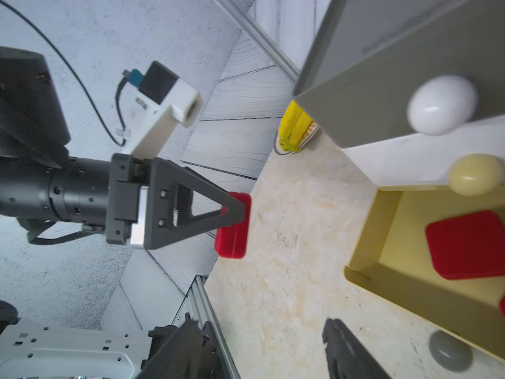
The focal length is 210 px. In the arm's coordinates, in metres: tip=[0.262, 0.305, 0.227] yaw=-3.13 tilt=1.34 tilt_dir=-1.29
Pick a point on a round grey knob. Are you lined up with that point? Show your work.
Round grey knob: at (452, 353)
Spot straight below the gripper: (439, 372)
Offset right in the image ≈ 0.024 m
Offset up in the image ≈ 0.008 m
Image right, in the arm's axes = (cos(yaw), sin(yaw)) = (cos(-3.13), sin(-3.13)) = (-1.000, -0.012)
Image up, in the arm's axes = (-sin(yaw), cos(yaw)) = (0.012, -1.000)
Move = offset right × image right + offset up × image up = 0.024 × (-1.000, -0.012) + 0.008 × (0.012, -1.000) = (-0.024, -0.008) m
New position = tip + move = (0.262, 0.305) + (-0.024, -0.008) = (0.238, 0.297) m
Distance to move = √((-0.024)² + (-0.008)²) = 0.025 m
Lined up (within 0.02 m)? 0.025 ≥ 0.02, so no
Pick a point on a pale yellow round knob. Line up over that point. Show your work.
Pale yellow round knob: at (475, 175)
Spot straight below the gripper: (439, 372)
Offset right in the image ≈ 0.101 m
Offset up in the image ≈ 0.082 m
Image right, in the arm's axes = (cos(yaw), sin(yaw)) = (cos(-3.13), sin(-3.13)) = (-1.000, -0.012)
Image up, in the arm's axes = (-sin(yaw), cos(yaw)) = (0.012, -1.000)
Move = offset right × image right + offset up × image up = 0.101 × (-1.000, -0.012) + 0.082 × (0.012, -1.000) = (-0.100, -0.083) m
New position = tip + move = (0.262, 0.305) + (-0.100, -0.083) = (0.162, 0.222) m
Distance to move = √((-0.100)² + (-0.083)²) = 0.130 m
Lined up before the move (within 0.02 m)? 0.130 ≥ 0.02, so no
